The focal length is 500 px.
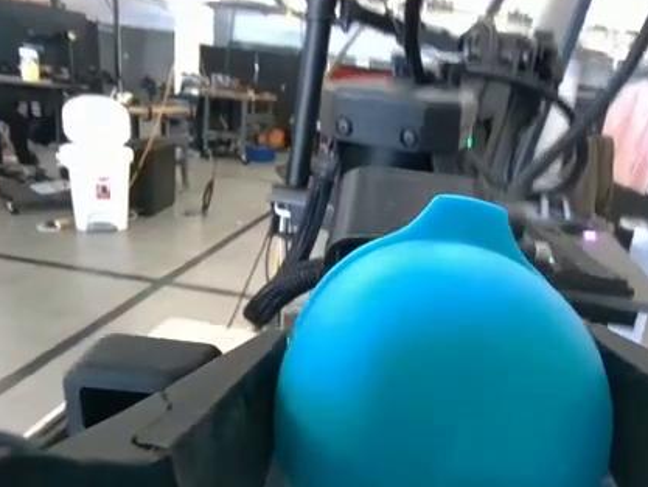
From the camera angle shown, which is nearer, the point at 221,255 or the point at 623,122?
the point at 221,255

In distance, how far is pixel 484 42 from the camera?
1.187 ft

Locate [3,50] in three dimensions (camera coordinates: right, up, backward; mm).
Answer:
(-2264, 1373, -3947)

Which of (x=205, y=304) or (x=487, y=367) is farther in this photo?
(x=205, y=304)

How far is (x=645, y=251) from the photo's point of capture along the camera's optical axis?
1290mm

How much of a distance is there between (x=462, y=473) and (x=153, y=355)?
108 mm

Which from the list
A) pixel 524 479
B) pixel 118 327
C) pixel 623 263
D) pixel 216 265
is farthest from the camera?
pixel 216 265

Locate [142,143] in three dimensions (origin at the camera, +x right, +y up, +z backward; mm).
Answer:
(-1421, 784, -4230)

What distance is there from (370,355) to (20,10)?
4.721 meters

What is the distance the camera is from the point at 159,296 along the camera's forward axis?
292.5cm

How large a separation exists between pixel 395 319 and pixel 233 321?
8.861 ft

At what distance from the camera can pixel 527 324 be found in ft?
0.246

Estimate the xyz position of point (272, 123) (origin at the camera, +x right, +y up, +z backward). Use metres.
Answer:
(-0.560, 1.354, -5.897)

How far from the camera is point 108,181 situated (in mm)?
3848

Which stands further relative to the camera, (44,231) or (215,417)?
(44,231)

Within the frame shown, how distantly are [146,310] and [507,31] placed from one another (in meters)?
2.674

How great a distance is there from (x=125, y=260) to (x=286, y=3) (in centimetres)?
341.4

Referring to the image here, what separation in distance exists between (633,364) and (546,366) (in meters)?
0.020

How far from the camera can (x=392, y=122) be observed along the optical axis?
197 mm

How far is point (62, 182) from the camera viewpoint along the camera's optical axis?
14.853ft

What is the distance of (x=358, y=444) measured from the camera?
0.242ft

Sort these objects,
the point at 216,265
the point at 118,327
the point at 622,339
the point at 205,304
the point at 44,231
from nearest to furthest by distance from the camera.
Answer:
the point at 622,339, the point at 118,327, the point at 205,304, the point at 216,265, the point at 44,231

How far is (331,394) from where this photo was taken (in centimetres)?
7.6
